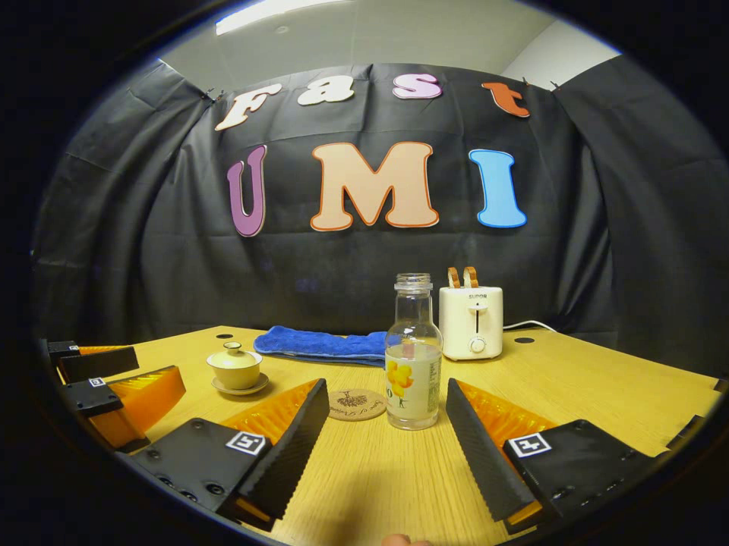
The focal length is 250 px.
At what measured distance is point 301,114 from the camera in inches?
27.87

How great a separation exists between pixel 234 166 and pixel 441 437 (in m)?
1.021

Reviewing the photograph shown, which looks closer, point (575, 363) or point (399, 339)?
point (399, 339)

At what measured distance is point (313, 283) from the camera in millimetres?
721

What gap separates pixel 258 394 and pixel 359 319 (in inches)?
16.93

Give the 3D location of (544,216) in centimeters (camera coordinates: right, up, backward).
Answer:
(55.4, 20.9, -58.7)

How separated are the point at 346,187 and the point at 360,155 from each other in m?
0.133

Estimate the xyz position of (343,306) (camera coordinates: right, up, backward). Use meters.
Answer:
(-0.063, -0.113, -0.711)

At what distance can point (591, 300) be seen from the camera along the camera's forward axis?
55.2 cm

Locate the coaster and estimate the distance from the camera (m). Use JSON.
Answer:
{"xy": [357, 404], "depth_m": 0.295}

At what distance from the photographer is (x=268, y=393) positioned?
0.320m

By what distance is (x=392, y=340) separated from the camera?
238 mm

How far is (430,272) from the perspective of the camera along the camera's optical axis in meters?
0.661

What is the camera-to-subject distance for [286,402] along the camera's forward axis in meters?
0.110

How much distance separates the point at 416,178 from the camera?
651 millimetres

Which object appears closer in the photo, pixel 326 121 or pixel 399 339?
pixel 399 339

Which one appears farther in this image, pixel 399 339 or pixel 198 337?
pixel 198 337

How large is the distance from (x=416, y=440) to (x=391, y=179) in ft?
2.288

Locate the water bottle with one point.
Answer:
(413, 356)
